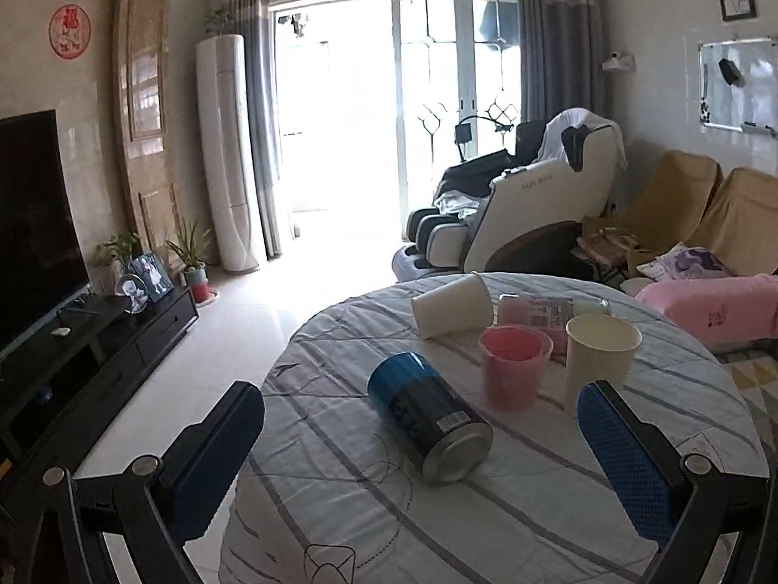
i wonder if the white paper cup seen at (453, 304) is wider than 9.6 centimetres
Answer:
No
What depth would a depth sensor at the camera report for the cream paper cup seen at (601, 359)?
Answer:
Roughly 28.4 centimetres
distance camera the blue can seen at (430, 418)
Answer:
Roughly 26.6 centimetres
Identify whichever of the pink plastic cup seen at (514, 366) and the round table seen at (427, 535) lies farther from the camera.
Answer:
The pink plastic cup
Need the farther of the massage chair seen at (526, 201) and the white paper cup seen at (453, 304) from the camera.
Answer:
The massage chair
